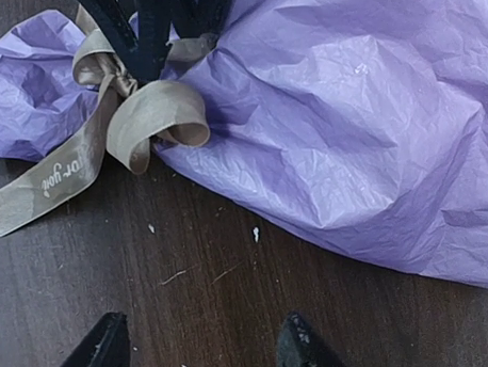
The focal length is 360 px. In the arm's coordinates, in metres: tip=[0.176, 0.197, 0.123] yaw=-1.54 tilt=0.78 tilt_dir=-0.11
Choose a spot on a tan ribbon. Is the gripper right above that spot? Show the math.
Tan ribbon: pixel (166, 111)
Going straight down, the gripper lands at: (176, 298)
Offset right in the picture ≈ -0.010 m
Offset up in the picture ≈ 0.080 m
Picture right, in the arm's axes = (cos(yaw), sin(yaw)) = (cos(-1.54), sin(-1.54)) = (0.031, -1.000)
Picture up, in the arm's axes = (-sin(yaw), cos(yaw)) = (1.000, 0.031)
Move = offset right × picture right + offset up × picture up = -0.010 × (0.031, -1.000) + 0.080 × (1.000, 0.031) = (0.080, 0.012) m
Target = tip + move = (0.176, 0.197) + (0.080, 0.012) = (0.256, 0.209) m
Distance to move = √(0.080² + 0.012²) = 0.081 m
Lined up (within 0.02 m)? 0.081 ≥ 0.02, so no
